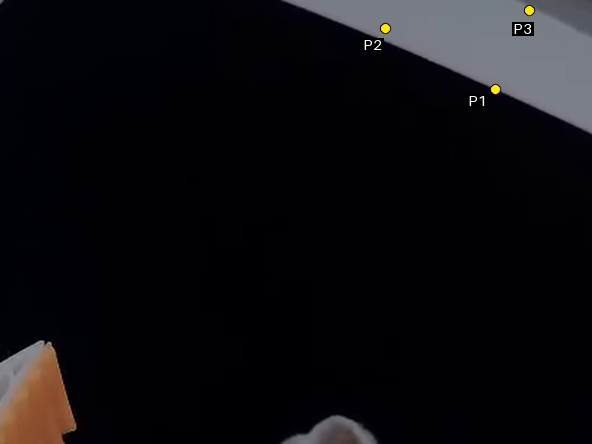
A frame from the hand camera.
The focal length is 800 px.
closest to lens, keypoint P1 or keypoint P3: keypoint P1
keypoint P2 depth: 86.7 cm
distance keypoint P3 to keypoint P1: 25.8 cm
